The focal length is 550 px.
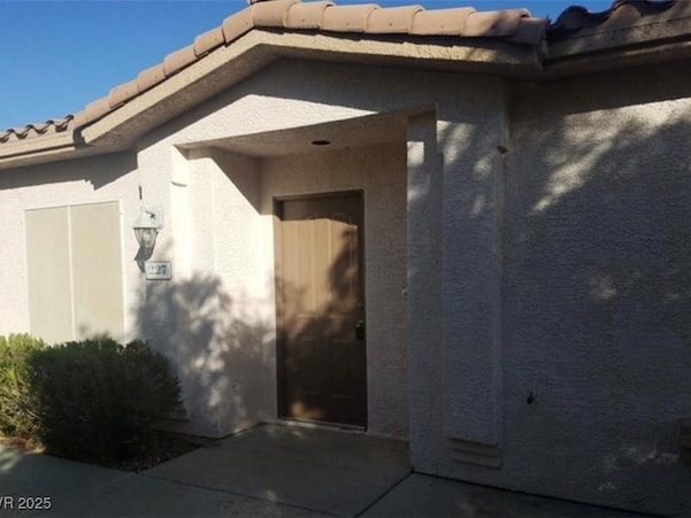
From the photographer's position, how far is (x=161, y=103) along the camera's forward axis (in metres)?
5.72

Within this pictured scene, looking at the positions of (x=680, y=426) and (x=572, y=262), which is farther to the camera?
(x=572, y=262)

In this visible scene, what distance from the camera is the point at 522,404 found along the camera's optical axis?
456 centimetres

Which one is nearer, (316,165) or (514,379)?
(514,379)

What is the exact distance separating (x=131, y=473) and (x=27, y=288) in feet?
12.2

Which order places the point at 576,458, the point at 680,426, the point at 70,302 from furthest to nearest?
the point at 70,302, the point at 576,458, the point at 680,426

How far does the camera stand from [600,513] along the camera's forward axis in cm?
417

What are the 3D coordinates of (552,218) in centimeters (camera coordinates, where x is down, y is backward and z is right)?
(-33, -445, 168)

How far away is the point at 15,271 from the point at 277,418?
4.31m

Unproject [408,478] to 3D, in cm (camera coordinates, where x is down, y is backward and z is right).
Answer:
(195, -488, 56)

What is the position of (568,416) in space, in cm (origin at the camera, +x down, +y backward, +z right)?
(126, -439, 178)

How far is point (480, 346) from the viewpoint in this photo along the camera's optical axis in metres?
4.50

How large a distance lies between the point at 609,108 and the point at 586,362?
199 centimetres

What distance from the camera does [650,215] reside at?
13.5ft

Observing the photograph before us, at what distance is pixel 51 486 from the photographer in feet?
16.3

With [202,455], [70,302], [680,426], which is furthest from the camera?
[70,302]

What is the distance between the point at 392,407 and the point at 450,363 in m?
1.62

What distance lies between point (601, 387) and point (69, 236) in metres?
6.43

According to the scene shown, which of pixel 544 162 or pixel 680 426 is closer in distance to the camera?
pixel 680 426

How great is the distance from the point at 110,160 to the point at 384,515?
5202 mm

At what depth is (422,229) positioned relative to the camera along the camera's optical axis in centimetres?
489

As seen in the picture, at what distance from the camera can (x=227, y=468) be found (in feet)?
17.4

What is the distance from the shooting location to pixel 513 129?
460 centimetres
